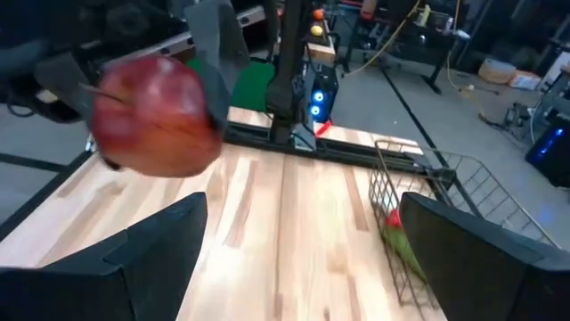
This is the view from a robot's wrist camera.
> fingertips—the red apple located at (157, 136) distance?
3.3 inches.
